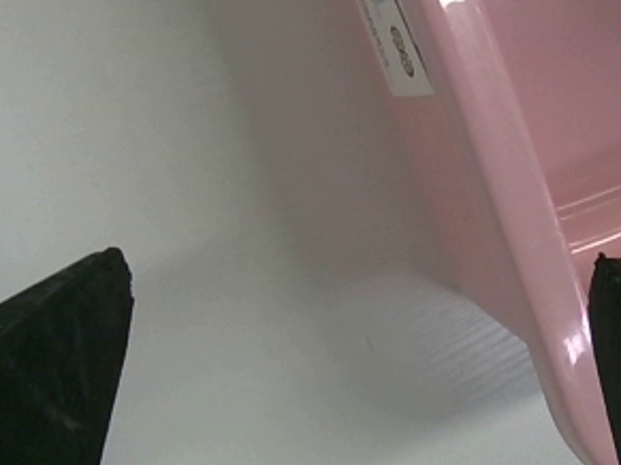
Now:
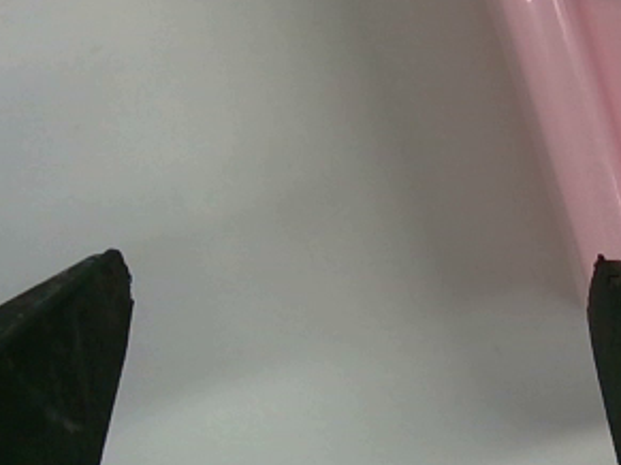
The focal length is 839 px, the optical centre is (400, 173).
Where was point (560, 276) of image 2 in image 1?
[430, 259]
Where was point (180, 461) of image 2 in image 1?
out of view
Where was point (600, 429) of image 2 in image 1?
[480, 416]
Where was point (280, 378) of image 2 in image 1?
[129, 397]
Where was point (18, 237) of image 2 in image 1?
out of view
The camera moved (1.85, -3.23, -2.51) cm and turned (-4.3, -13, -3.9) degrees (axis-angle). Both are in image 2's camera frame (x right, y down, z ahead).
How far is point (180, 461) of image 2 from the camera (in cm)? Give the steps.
Match in image 1: out of view, so can't triangulate
Depth ≈ 36.0 cm
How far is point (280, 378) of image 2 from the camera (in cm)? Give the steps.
Match in image 1: (129, 397)
Lens distortion: small
Without the rotation = (129, 397) rotated by (4.3, 13, 3.9) degrees = (319, 310)
Parallax in y = 310 - 378 = -68 px
Pixels from centre = 310 - 173 = 137 px
Depth = (focal length × move down - pixels from centre × move ahead) / parallax = (839 × (-3.23) - 137 × (-2.51)) / (-68) = (-2709.97 - (-343.87)) / (-68) = -2366.1 / (-68) = 34.8 cm
